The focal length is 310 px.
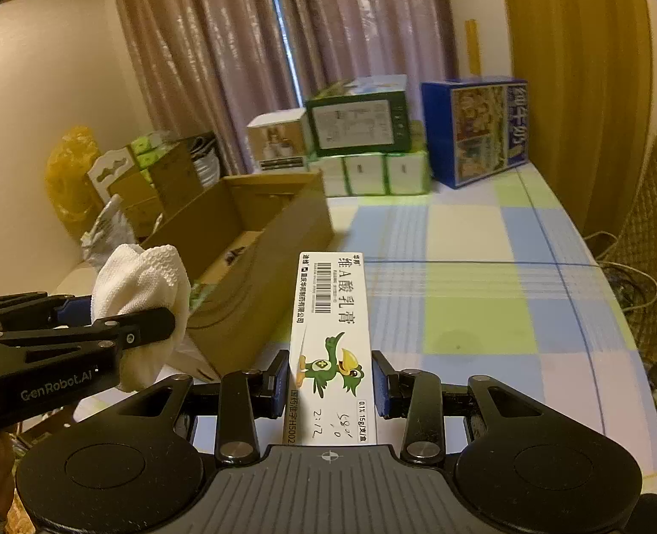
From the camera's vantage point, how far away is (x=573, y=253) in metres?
0.429

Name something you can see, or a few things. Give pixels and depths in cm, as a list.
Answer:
- desk (479, 285): 42.8 cm
- white ointment carton (332, 327): 14.0 cm

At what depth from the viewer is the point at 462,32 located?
987 millimetres

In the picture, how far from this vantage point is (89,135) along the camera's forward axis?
1.237 metres

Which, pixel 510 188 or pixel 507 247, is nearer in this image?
pixel 507 247

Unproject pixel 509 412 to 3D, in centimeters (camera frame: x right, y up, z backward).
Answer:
(4.9, -3.9, -6.9)

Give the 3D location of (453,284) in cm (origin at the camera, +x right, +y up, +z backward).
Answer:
(18.3, -2.4, -44.1)

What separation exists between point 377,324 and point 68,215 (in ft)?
5.537

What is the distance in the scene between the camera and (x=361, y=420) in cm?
10.9

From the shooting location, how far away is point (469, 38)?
843mm

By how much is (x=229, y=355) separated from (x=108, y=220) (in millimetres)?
1094

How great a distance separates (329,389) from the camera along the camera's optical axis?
0.119 m

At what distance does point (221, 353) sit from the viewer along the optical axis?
33.2cm

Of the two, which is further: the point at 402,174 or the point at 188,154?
the point at 188,154

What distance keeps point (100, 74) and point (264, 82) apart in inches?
44.03

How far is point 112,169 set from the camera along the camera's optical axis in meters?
1.320

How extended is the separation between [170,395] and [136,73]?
7.418ft

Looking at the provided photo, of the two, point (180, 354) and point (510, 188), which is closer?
point (180, 354)
